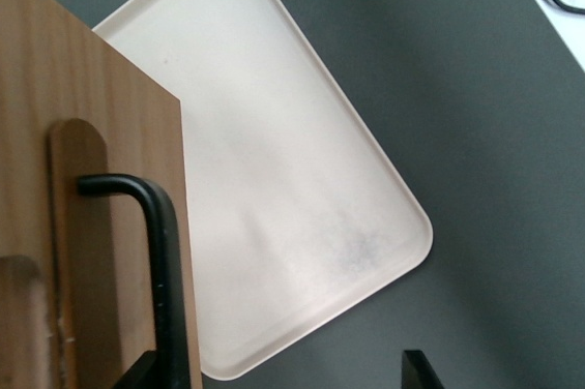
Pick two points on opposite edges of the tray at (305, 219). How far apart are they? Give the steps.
True span ≈ 38.5 cm
Edges: (132, 0), (330, 319)
Span in the image = √((330 - 132)² + (319 - 0)²) = 375 px
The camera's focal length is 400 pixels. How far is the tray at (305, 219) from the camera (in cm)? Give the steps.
Depth = focal length · true span / span in the image = 400 · 38.5 / 375 = 41.1 cm
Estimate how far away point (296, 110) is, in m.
0.392
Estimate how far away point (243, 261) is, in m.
0.398
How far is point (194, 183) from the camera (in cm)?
40.5
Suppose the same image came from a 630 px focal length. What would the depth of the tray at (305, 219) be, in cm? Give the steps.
Depth = focal length · true span / span in the image = 630 · 38.5 / 375 = 64.7 cm
